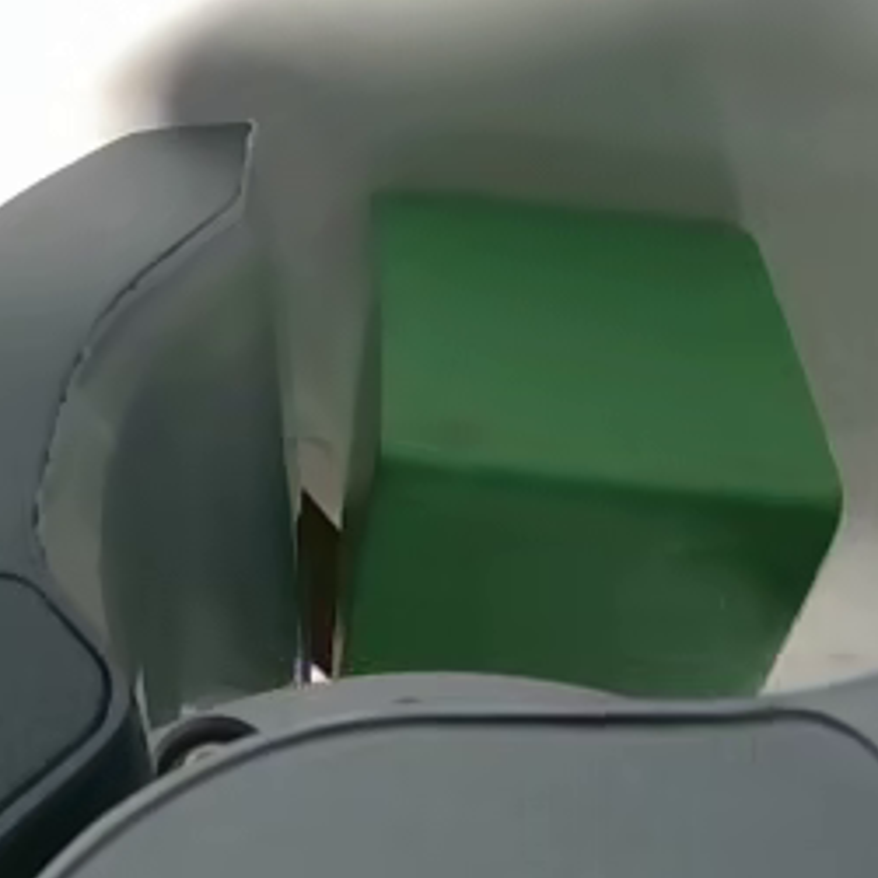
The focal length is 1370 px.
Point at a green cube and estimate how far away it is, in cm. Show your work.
Pixel: (606, 498)
Opposite edges: (377, 433), (834, 466)
Span in the image = √((834 − 377)² + (466 − 433)²) = 458 px
Actual span ≈ 3.8 cm
Distance = focal length × actual span / span in the image = 1370 × 3.8 / 458 = 11.4 cm
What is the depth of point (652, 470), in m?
0.112
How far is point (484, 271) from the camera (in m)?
0.134
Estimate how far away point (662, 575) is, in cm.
11.5
